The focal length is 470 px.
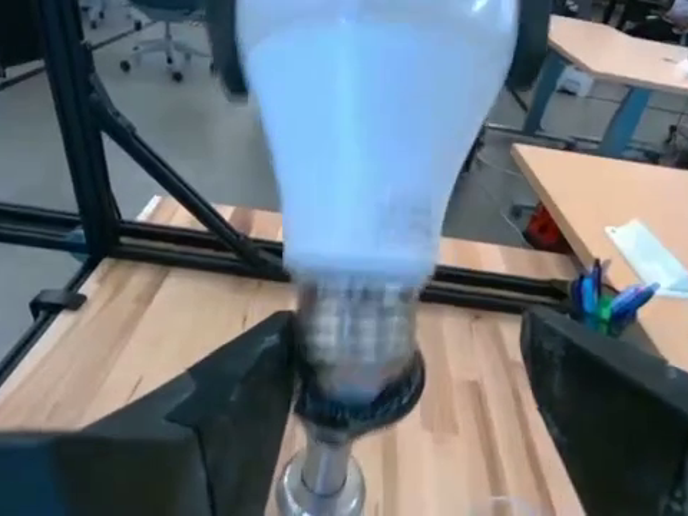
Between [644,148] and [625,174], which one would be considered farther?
[644,148]

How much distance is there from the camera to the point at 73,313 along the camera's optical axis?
587 mm

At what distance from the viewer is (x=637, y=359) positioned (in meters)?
0.075

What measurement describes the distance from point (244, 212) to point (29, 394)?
1.342ft

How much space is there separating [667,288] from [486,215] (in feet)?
5.559

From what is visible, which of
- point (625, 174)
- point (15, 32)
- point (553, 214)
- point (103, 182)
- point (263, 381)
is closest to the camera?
point (263, 381)

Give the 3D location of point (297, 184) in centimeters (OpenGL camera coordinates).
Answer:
(-0.9, 1.4, -8.7)

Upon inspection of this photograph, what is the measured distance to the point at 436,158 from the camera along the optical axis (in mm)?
83

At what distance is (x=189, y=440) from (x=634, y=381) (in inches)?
2.47

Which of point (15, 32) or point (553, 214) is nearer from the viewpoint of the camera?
point (553, 214)

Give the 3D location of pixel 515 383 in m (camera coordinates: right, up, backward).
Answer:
(0.217, -0.159, -0.577)

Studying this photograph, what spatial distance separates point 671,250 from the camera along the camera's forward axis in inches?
29.97

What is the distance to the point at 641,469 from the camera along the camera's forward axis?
6.5cm

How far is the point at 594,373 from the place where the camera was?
75 mm

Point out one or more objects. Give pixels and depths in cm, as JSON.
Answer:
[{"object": "dark socket", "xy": [361, 394], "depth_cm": 9.7}]

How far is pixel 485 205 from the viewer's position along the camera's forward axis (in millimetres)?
2388

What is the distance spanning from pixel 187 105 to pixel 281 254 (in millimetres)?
2677

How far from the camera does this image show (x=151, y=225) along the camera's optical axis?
0.718 meters
